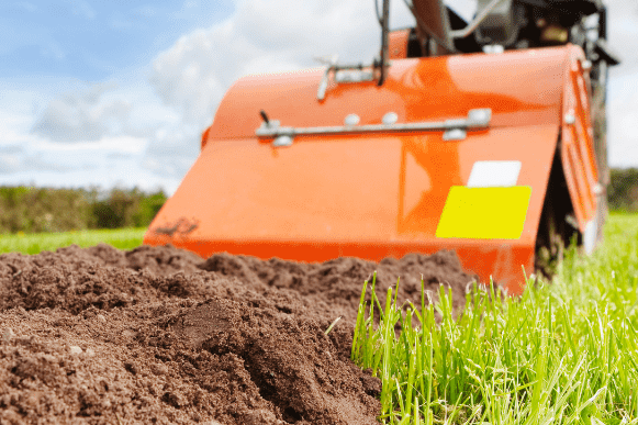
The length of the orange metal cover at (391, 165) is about 2 feet.
